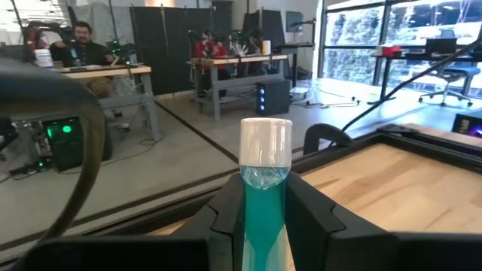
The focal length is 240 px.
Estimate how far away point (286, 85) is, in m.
3.538
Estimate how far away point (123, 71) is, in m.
2.450
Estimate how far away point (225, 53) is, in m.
3.381
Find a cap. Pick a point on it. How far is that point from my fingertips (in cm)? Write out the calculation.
Where the fingertips would meet: pixel (265, 180), depth: about 11.0 cm
Cap: pixel (265, 147), depth: about 9.2 cm
Ahead = object depth - fingertip depth = 9.2 - 11.0 = -1.8 cm
Right of the fingertips: about -0.1 cm
Down from the fingertips: about -1.5 cm
Distance = sqrt(ahead^2 + right^2 + down^2) = sqrt((-1.8)^2 + (-0.1)^2 + (-1.5)^2) = 2.3 cm
